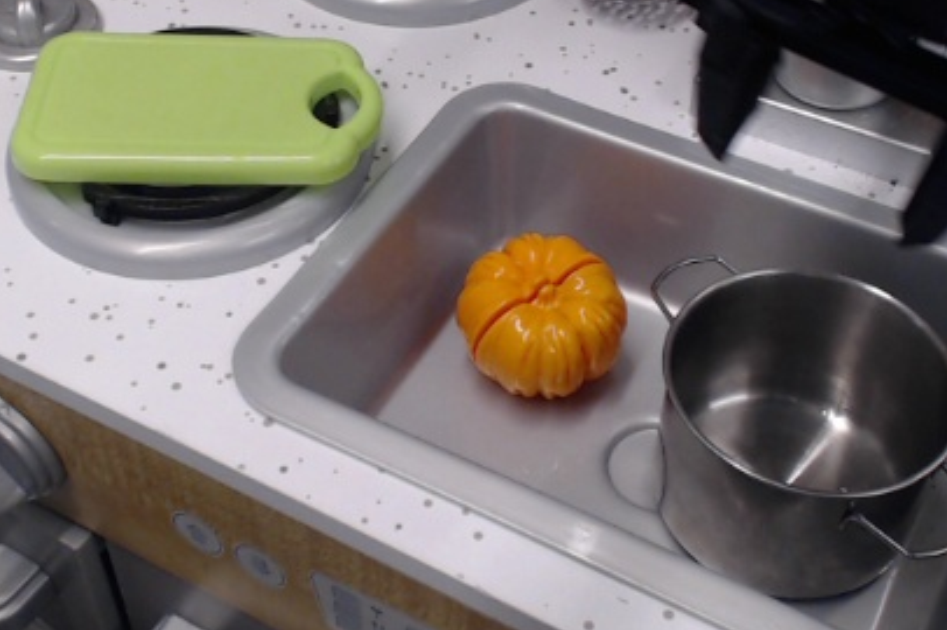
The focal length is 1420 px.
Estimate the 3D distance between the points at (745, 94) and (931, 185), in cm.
5.3
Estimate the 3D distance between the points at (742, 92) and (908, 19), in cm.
5.2
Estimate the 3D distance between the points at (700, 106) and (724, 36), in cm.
2.7
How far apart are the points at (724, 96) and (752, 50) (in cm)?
1.9
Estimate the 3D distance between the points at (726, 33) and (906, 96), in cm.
4.6
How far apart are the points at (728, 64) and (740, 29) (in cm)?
1.2
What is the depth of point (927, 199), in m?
0.353
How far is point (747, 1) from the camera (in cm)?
34.3
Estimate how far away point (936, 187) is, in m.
0.348
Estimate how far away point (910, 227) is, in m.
0.363
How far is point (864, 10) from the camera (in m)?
0.324
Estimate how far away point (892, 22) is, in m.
0.322
